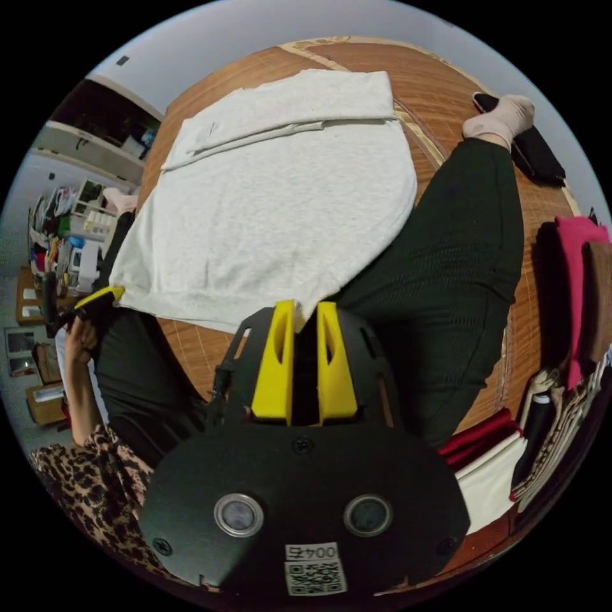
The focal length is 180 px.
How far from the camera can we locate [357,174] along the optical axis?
9.92 inches

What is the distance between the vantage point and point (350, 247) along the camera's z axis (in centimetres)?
25.4

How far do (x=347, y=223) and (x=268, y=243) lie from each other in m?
0.138

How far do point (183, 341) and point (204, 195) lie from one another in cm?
35.2

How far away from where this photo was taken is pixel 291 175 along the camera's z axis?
0.925 ft

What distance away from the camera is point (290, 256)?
0.281 m

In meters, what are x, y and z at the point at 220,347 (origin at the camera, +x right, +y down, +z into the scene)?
(-0.170, 0.076, 0.334)

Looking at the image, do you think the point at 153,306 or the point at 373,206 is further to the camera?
the point at 153,306

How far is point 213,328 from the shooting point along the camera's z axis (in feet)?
1.064

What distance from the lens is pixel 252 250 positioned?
298mm

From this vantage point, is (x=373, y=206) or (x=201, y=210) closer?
(x=373, y=206)

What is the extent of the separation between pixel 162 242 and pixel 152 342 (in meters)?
0.261

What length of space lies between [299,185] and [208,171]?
0.275 metres

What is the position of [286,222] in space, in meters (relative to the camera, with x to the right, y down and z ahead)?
(-0.031, -0.151, 0.286)

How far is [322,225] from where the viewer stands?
0.880 ft

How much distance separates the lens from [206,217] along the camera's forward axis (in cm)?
32.9

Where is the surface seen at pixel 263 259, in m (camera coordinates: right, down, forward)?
(-0.070, -0.086, 0.292)

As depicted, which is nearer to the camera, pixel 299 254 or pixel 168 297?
pixel 299 254

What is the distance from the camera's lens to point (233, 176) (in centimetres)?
31.4

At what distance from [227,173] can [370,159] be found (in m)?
0.311

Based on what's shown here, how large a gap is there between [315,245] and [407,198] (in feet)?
0.565
